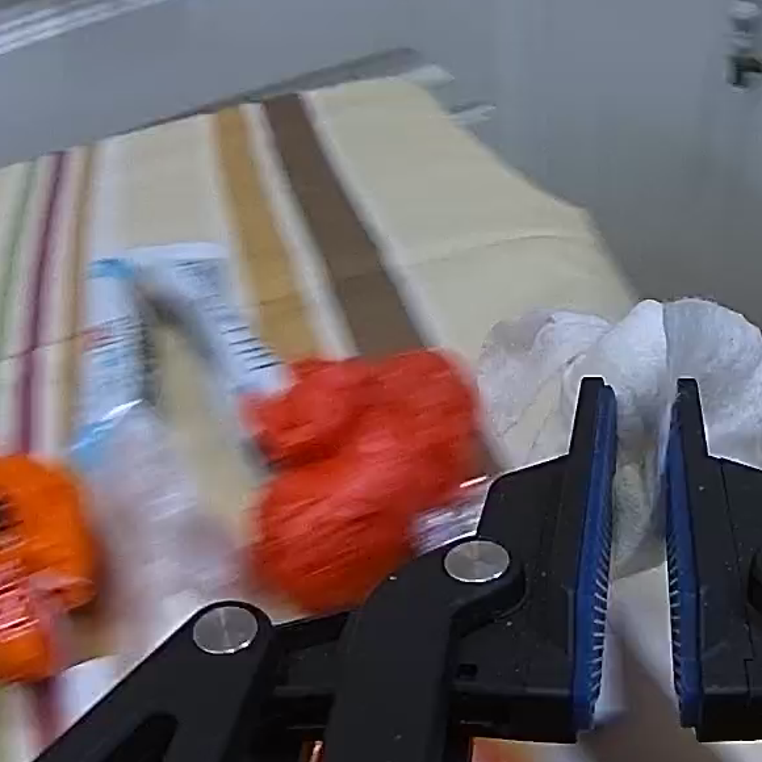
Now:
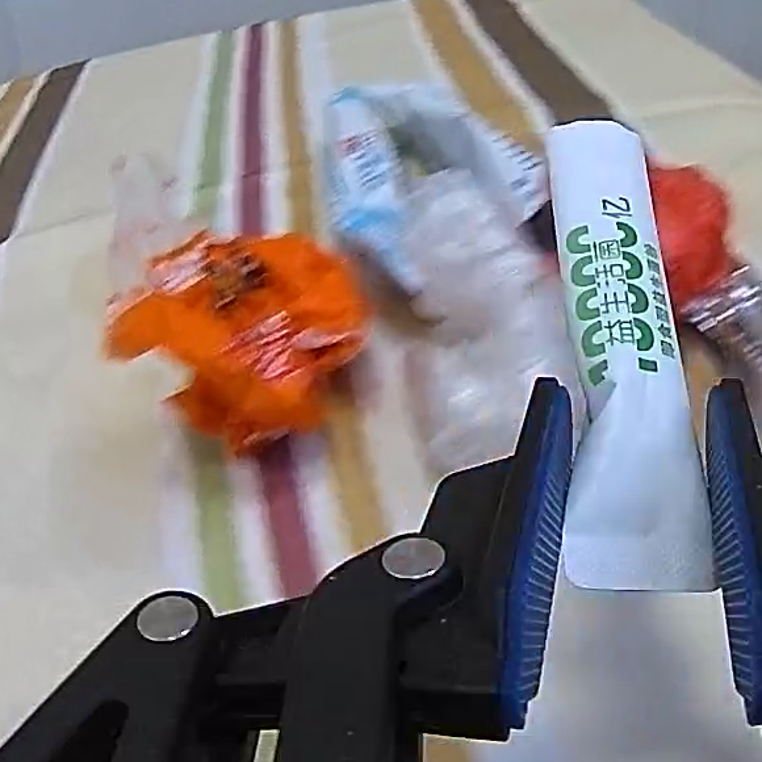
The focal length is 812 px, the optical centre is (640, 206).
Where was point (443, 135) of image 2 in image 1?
[188, 318]
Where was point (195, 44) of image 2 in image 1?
[1, 181]
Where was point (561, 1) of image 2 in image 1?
[360, 113]
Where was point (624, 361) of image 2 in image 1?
hidden
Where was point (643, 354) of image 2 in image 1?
hidden
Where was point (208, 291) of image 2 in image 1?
out of view
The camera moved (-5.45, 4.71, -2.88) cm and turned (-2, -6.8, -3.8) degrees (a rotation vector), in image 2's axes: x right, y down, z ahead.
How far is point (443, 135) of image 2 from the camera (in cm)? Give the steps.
In image 1: (188, 318)
Lens distortion: too large to triangulate
Estimated depth ≈ 29.7 cm
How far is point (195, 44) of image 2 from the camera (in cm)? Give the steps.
In image 1: (1, 181)
Lens distortion: too large to triangulate
Estimated depth ≈ 44.1 cm
